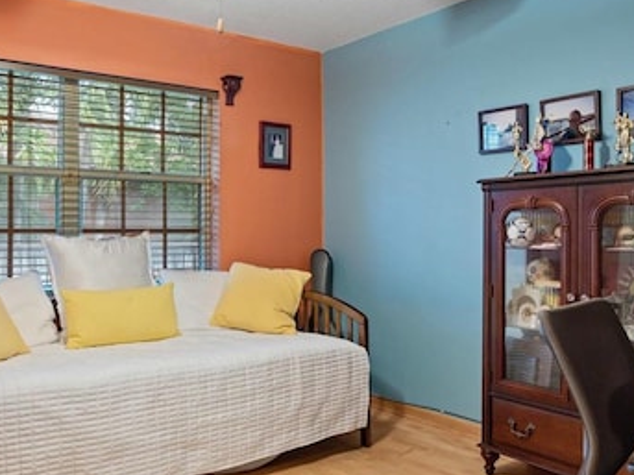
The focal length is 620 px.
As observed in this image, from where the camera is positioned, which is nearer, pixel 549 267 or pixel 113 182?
pixel 549 267

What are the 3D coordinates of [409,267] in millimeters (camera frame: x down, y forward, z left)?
(186, 3947, -562)

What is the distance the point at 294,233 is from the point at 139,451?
7.13 ft

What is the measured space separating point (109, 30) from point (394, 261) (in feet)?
7.29

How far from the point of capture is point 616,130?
117 inches

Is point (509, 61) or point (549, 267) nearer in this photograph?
point (549, 267)

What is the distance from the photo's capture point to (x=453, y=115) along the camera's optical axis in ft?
12.2

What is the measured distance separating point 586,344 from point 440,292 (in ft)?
6.87

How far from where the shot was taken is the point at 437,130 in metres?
3.79

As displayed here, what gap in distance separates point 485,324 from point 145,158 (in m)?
2.14

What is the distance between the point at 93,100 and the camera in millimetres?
3462

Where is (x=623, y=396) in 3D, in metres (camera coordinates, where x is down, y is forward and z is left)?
(0.42, 1.71, -0.79)

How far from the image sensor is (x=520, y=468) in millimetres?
3121

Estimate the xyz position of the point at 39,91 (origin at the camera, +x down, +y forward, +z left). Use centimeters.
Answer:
(-81, 327, 153)

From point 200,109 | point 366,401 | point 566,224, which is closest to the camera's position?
point 566,224

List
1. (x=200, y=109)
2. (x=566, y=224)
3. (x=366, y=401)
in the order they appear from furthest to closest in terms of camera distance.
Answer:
(x=200, y=109)
(x=366, y=401)
(x=566, y=224)

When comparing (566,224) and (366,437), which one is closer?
(566,224)

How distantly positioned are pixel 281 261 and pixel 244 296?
0.86 m

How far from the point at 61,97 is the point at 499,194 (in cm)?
238

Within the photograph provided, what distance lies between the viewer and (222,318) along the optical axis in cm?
341

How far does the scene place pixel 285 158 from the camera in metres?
4.29

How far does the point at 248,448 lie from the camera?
2804 mm

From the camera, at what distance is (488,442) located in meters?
3.05
